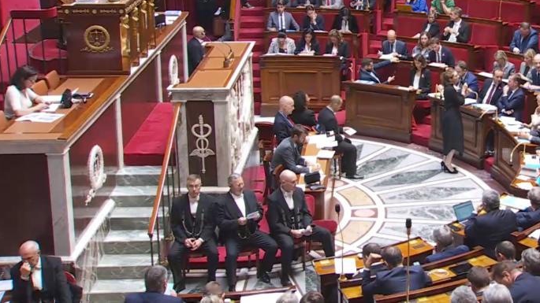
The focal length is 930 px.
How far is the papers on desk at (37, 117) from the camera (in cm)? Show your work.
Opposite edges: (19, 117), (63, 116)
Physical size ≈ 34.9 cm
Size in the image = √((63 - 19)² + (117 - 116)²) = 44 px
Depth = focal length × physical size / size in the image = 930 × 34.9 / 44 = 737.7 cm
